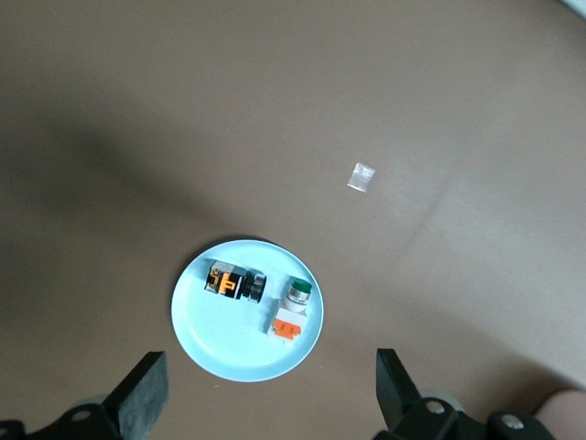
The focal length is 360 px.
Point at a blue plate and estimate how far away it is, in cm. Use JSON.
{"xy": [221, 330], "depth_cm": 44.8}
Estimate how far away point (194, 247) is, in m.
0.432
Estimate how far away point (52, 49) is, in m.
0.386
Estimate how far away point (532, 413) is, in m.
0.491
